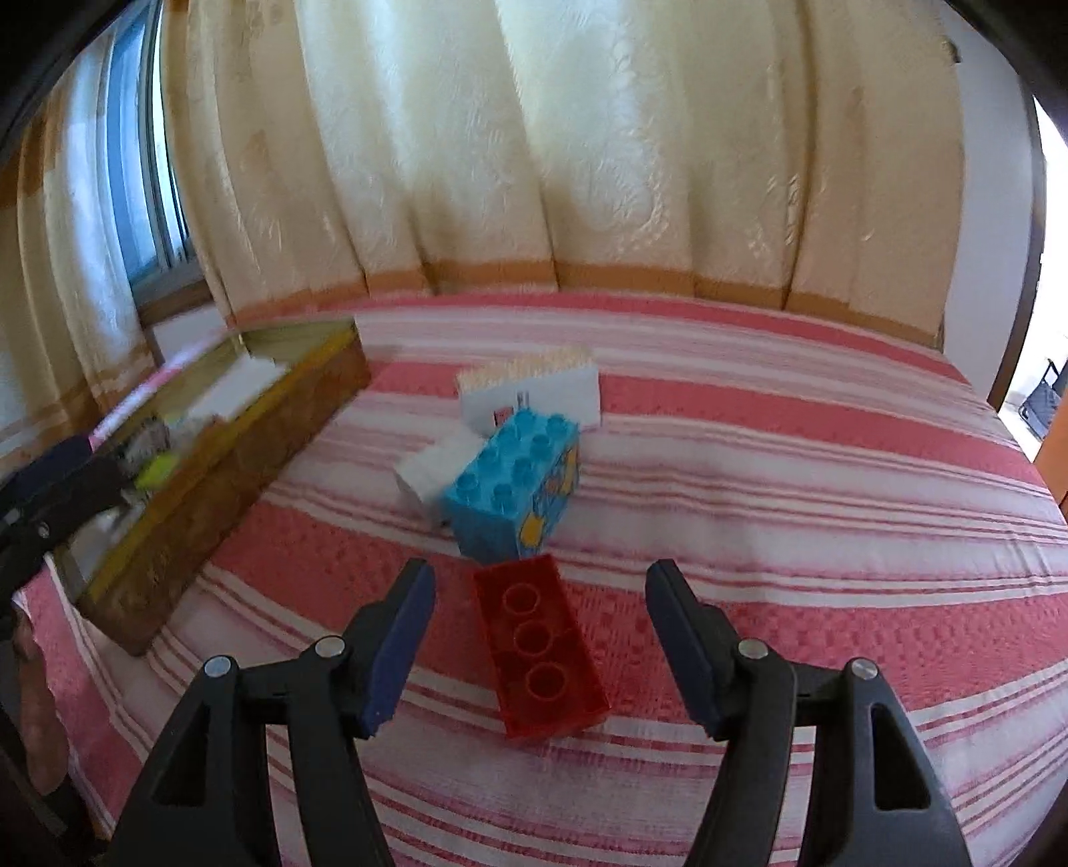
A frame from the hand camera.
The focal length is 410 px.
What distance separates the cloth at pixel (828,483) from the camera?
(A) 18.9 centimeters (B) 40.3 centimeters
A
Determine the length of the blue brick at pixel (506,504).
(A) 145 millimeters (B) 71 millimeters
B
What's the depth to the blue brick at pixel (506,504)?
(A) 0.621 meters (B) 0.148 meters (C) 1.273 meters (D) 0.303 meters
B
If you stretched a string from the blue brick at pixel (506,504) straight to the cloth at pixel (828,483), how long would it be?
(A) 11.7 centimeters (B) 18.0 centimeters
B
